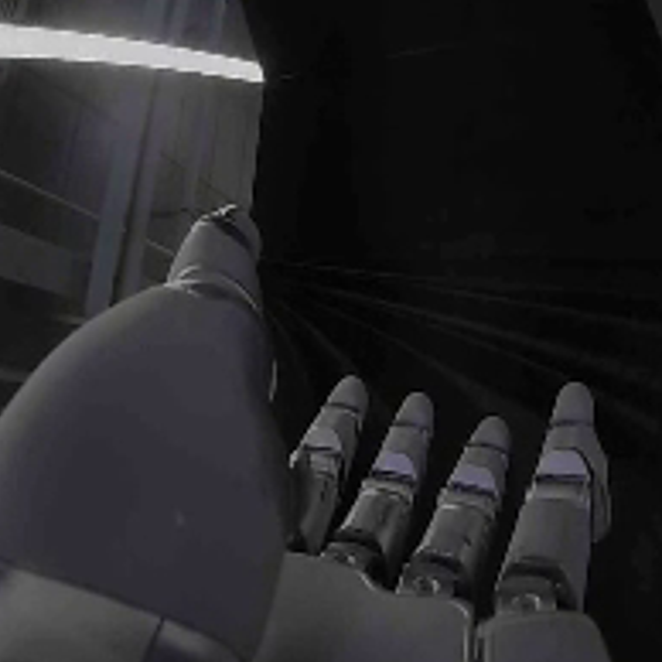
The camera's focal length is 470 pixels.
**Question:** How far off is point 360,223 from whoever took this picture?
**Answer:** Approximately 1.58 meters.

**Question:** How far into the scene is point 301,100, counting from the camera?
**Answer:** Approximately 1.88 meters.

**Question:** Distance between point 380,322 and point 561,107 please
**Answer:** Approximately 0.72 meters.

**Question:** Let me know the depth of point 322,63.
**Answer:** Approximately 1.84 meters.

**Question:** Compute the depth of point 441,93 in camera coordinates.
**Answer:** Approximately 1.43 meters.

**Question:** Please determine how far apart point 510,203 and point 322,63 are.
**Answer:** Approximately 0.99 meters.

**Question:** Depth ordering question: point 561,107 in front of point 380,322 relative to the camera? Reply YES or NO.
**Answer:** YES.

